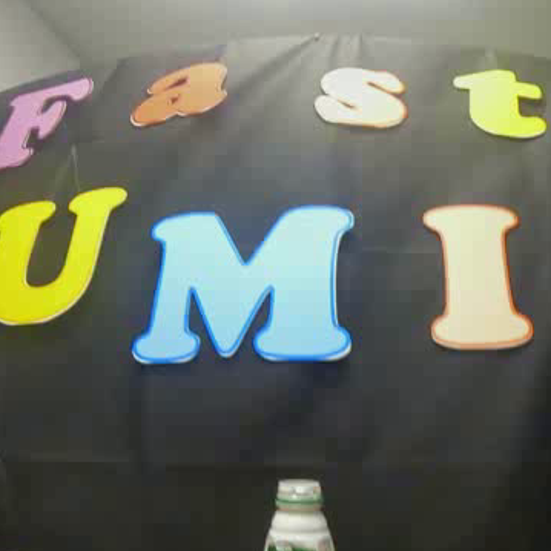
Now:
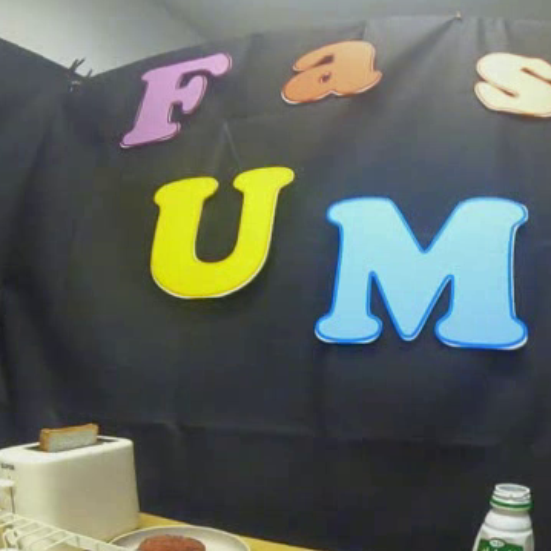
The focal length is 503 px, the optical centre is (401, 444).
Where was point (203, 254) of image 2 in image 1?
[32, 278]
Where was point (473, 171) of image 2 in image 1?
[304, 182]
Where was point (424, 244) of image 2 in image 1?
[245, 257]
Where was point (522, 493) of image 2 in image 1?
[309, 488]
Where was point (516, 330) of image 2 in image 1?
[339, 339]
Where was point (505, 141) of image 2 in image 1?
[339, 152]
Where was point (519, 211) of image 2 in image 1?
[345, 217]
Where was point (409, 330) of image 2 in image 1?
[227, 346]
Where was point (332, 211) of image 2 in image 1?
[158, 228]
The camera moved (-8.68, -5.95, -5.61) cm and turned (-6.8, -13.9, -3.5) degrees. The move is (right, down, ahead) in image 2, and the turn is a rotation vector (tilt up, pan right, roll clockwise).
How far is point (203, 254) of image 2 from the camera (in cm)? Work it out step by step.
Same point in image 1: (32, 278)
Lens distortion: too large to triangulate
Estimated depth: about 79.5 cm
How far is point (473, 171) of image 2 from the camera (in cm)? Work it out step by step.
Same point in image 1: (304, 182)
Lens distortion: too large to triangulate
Estimated depth: about 73.1 cm
